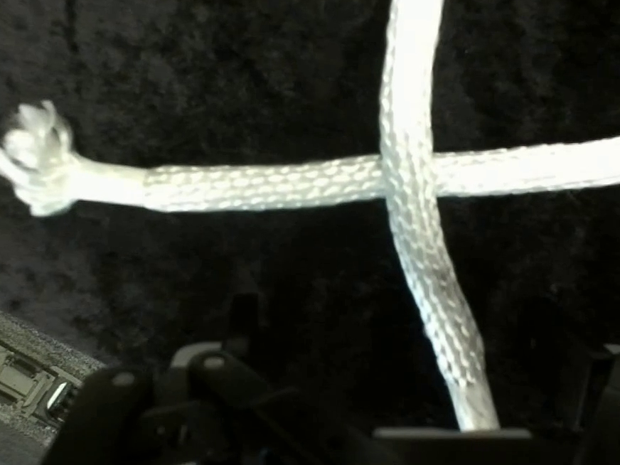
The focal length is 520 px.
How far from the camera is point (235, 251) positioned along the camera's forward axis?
0.564ft

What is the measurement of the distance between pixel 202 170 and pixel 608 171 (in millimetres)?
121

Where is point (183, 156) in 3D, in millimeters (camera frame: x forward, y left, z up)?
(164, 40, 24)

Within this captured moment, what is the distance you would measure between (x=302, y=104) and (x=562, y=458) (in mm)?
115

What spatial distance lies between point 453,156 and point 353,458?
0.104m

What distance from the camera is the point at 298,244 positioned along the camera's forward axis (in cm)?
17.2

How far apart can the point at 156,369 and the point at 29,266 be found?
56mm

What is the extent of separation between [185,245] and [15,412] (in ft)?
4.482

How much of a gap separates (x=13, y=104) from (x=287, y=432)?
0.445 feet

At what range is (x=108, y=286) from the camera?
175 mm

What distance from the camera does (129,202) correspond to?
0.158 m

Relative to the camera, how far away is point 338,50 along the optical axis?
15.7 centimetres

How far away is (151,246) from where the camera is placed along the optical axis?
6.74 inches

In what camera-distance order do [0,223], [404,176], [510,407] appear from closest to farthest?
[404,176] → [0,223] → [510,407]

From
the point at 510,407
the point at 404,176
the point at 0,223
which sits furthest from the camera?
the point at 510,407

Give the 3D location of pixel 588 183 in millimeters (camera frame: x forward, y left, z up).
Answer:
(160, -83, 15)

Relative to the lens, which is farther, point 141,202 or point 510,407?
point 510,407

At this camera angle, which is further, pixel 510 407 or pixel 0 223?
pixel 510 407

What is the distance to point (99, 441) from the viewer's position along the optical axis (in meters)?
0.088

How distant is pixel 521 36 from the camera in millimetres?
157

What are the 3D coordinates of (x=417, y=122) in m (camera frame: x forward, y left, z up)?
(0.144, -0.029, 0.030)

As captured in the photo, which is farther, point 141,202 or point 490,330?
point 490,330

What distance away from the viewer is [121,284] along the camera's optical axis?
17.5cm
